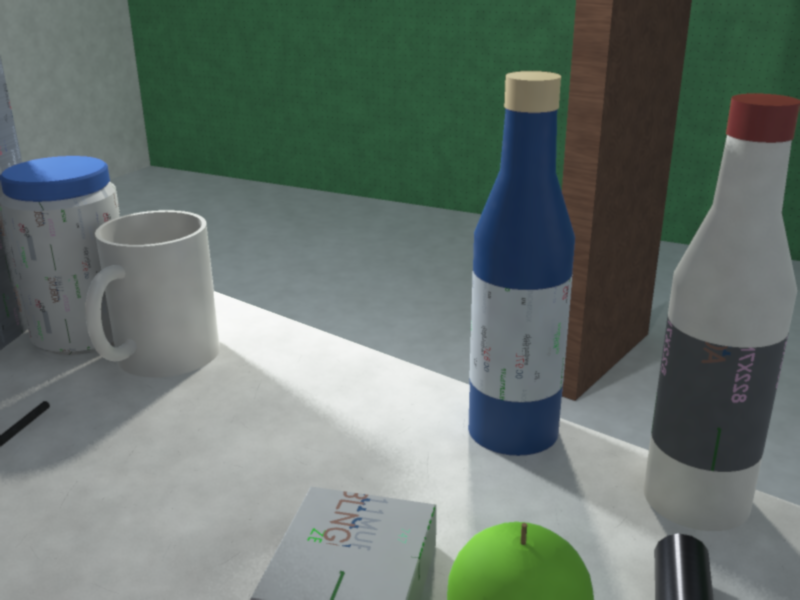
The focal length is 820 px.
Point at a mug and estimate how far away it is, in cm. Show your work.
Pixel: (155, 294)
Edge pixels: (139, 213), (157, 376)
Size in the image = √((157 - 139)² + (376 - 213)²) = 164 px
Real size ≈ 12.9 cm
Distance from the camera = focal length × real size / size in the image = 820 × 12.9 / 164 = 64.5 cm
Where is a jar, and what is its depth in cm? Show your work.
Pixel: (58, 244)
Edge pixels: (51, 157), (84, 353)
Size in the image = √((84 - 51)² + (353 - 157)²) = 199 px
Real size ≈ 15.4 cm
Distance from the camera = focal length × real size / size in the image = 820 × 15.4 / 199 = 63.5 cm
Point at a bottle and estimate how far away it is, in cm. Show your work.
Pixel: (522, 281)
Edge pixels: (513, 455), (532, 71)
Size in the image = √((532 - 513)² + (455 - 71)²) = 384 px
Real size ≈ 23.5 cm
Distance from the camera = focal length × real size / size in the image = 820 × 23.5 / 384 = 50.2 cm
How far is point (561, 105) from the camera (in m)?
3.50
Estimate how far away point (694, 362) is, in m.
0.42
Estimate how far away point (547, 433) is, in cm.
52.1
